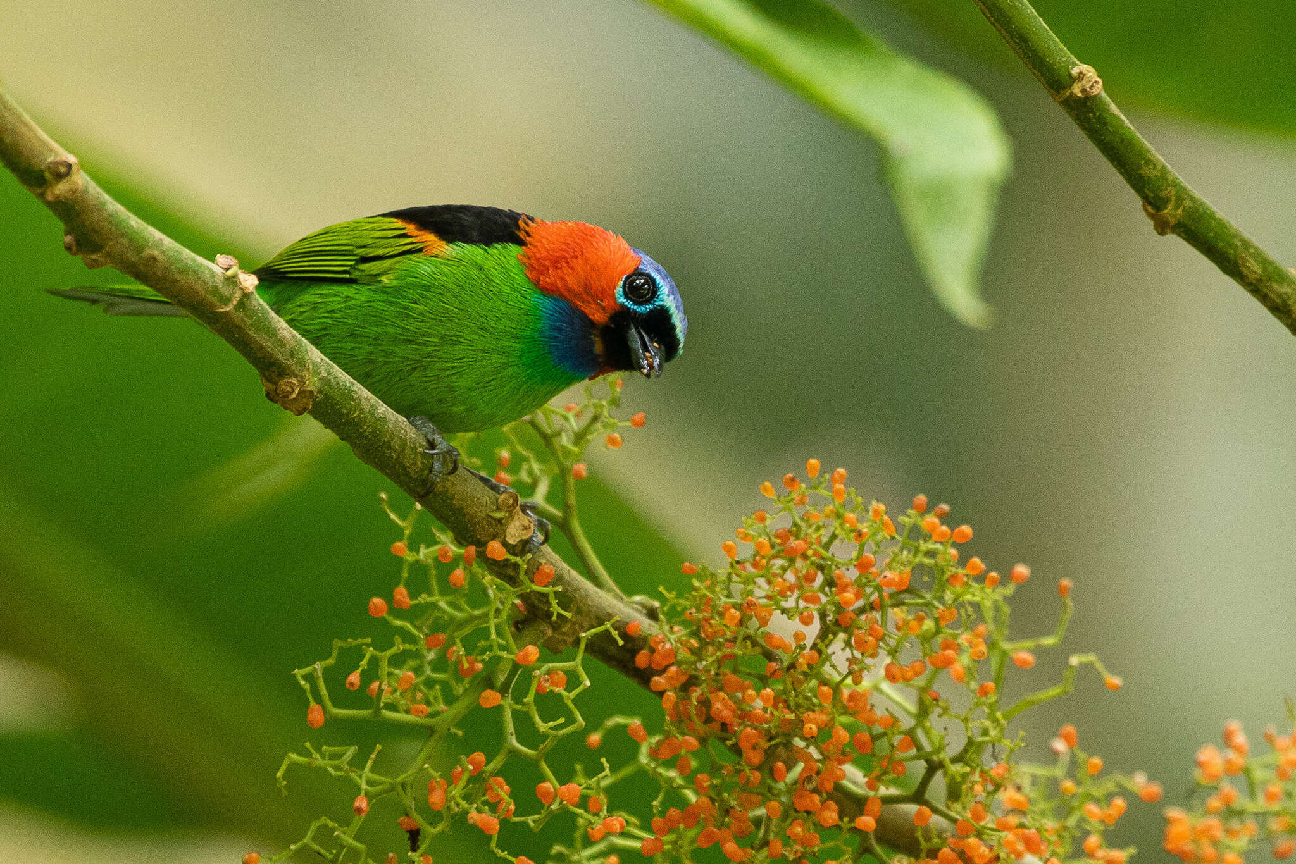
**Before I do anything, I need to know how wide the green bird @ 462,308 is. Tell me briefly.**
I'd put it at 2.0 inches.

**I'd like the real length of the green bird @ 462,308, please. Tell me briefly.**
Estimated 4.6 inches.

